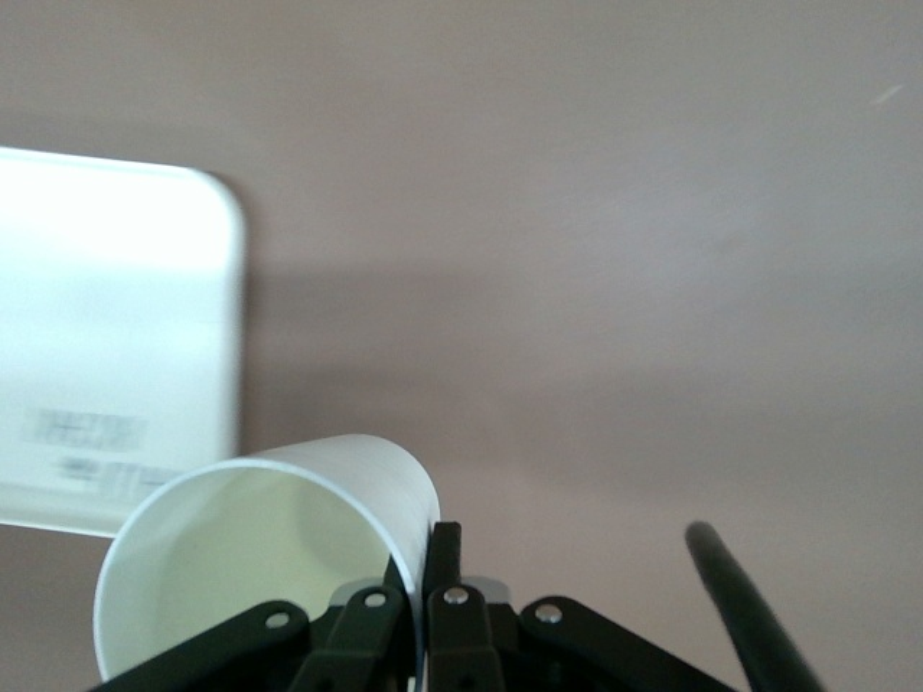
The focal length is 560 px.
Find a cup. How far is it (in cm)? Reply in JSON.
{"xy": [296, 522], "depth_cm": 20.1}
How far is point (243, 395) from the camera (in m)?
0.328
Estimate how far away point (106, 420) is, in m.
0.330
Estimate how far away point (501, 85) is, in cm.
29.5
